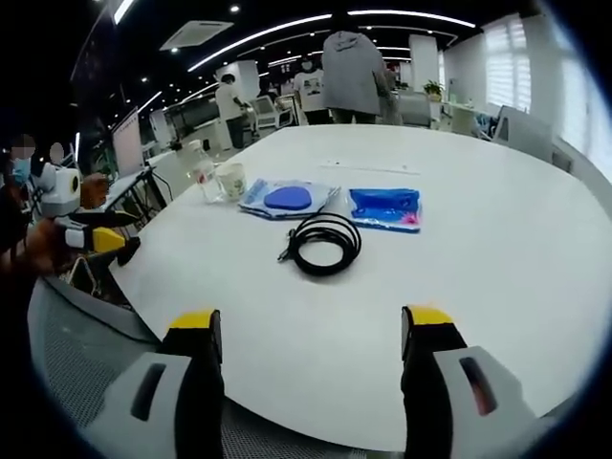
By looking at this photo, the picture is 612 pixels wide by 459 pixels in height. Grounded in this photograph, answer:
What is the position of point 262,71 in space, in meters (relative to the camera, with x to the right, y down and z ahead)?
(-1.354, -4.428, 4.433)

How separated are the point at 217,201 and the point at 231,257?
247 millimetres

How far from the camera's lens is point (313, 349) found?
19.7 centimetres

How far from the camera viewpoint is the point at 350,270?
0.280 m

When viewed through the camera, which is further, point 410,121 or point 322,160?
point 410,121

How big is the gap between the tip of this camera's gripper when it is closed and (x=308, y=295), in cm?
13.6

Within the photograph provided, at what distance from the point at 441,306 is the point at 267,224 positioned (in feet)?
1.099

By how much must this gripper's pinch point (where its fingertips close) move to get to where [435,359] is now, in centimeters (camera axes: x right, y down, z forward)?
(3.6, -0.5, -7.5)

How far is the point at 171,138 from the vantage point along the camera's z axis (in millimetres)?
4290

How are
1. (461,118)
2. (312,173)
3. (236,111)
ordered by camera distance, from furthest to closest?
1. (236,111)
2. (461,118)
3. (312,173)

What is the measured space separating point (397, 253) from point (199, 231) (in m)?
0.407

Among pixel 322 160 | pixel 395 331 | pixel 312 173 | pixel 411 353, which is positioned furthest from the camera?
pixel 322 160

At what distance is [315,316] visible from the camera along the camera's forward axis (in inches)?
9.13

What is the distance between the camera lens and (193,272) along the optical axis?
1.042ft

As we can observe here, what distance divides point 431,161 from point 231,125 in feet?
12.215

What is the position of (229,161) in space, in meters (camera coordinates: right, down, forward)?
(-0.348, -0.278, 0.792)

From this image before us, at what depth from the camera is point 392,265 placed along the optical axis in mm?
273

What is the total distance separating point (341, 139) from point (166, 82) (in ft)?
19.736

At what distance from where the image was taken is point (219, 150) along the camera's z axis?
13.021 feet

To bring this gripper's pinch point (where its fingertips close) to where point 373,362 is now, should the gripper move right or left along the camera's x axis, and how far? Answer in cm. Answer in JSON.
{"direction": "right", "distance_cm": 5.7}

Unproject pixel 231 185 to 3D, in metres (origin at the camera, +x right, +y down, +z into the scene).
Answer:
(-0.190, -0.097, 0.462)

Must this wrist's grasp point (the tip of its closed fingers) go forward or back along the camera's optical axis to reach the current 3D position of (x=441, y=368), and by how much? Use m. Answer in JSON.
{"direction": "back", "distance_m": 0.081}

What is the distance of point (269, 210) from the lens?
0.422 metres

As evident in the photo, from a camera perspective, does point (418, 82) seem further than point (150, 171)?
Yes

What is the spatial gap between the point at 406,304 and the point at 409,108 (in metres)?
2.760

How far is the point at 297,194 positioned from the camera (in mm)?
442

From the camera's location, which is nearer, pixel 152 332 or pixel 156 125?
pixel 152 332
